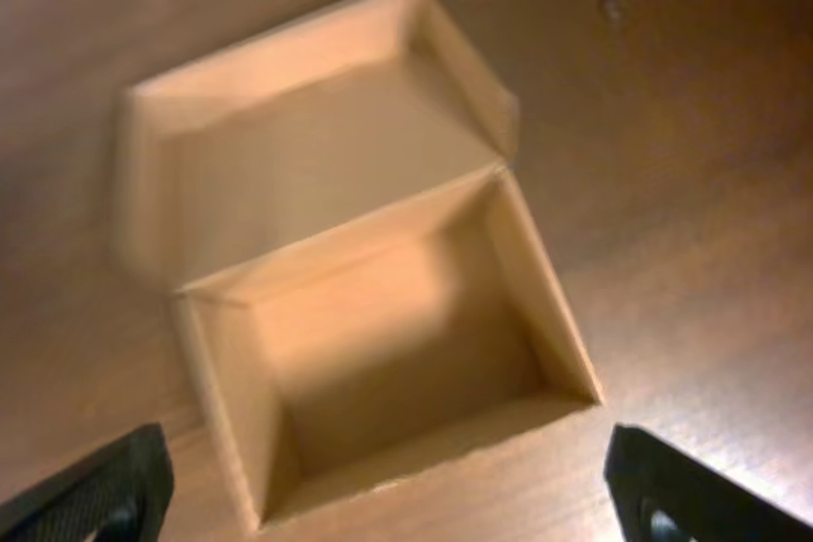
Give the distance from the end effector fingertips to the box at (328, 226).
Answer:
around 18.6 centimetres
